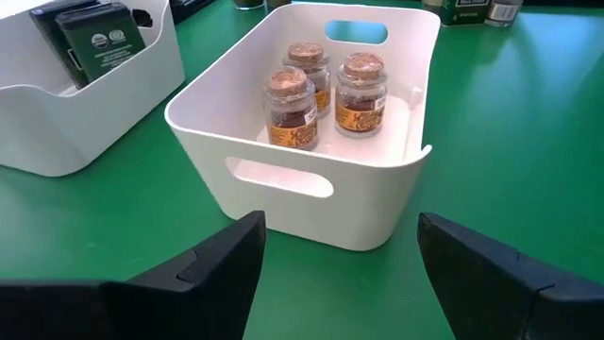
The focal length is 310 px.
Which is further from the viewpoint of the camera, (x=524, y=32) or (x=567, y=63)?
(x=524, y=32)

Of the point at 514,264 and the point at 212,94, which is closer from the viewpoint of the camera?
the point at 514,264

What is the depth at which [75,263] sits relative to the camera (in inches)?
7.68

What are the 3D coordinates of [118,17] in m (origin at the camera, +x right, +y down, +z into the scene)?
(-0.173, -0.145, 0.281)

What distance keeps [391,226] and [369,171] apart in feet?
0.201

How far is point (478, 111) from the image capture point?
0.285 m

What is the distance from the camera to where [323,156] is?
0.131 meters

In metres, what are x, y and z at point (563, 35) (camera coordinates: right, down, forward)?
(0.333, -0.177, 0.389)

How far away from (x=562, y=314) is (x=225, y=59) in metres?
0.209

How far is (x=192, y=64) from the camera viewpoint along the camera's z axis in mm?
388

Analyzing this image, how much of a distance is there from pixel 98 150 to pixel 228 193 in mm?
158

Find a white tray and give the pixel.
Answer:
(282, 179)

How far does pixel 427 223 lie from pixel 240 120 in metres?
0.175

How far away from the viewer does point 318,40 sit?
11.45 inches

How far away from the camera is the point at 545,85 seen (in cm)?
31.1

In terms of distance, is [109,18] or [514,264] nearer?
[514,264]

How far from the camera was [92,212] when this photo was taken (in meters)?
0.224

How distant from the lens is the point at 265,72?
26.3 centimetres
